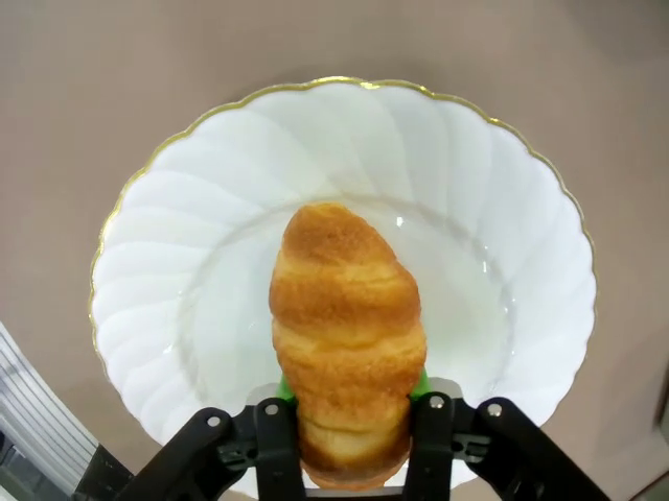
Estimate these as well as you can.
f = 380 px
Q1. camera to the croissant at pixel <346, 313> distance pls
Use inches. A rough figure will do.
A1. approx. 4 in

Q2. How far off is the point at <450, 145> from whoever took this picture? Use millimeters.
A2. approx. 112 mm

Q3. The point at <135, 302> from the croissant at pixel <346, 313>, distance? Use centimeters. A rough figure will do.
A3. approx. 9 cm

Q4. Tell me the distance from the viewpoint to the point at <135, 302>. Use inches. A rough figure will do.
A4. approx. 5 in

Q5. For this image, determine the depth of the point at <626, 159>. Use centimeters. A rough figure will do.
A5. approx. 12 cm

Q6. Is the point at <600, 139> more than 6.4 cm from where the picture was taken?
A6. yes

